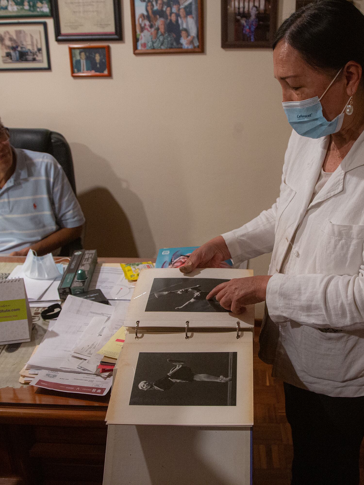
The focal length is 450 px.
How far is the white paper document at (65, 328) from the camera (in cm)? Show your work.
Edges: (28, 365), (113, 307)
Physical size: about 28.1 cm
Apparent size = sqrt((113 - 28)^2 + (365 - 307)^2) = 103 px
Depth = focal length * physical size / apparent size = 450 * 28.1 / 103 = 122.8 cm
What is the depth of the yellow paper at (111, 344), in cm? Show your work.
Edges: (124, 326), (98, 353)
Physical size: about 9.5 cm
Apparent size = sqrt((124 - 98)^2 + (353 - 326)^2) = 37 px
Depth = focal length * physical size / apparent size = 450 * 9.5 / 37 = 115.5 cm
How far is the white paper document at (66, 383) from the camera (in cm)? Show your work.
Edges: (33, 379), (110, 387)
Physical size: about 18.1 cm
Apparent size = sqrt((110 - 33)^2 + (387 - 379)^2) = 77 px
Depth = focal length * physical size / apparent size = 450 * 18.1 / 77 = 105.8 cm
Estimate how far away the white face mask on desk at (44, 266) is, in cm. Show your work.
Edges: (22, 271), (61, 272)
Physical size: about 13.2 cm
Apparent size = sqrt((61 - 22)^2 + (272 - 271)^2) = 39 px
Depth = focal length * physical size / apparent size = 450 * 13.2 / 39 = 152.3 cm
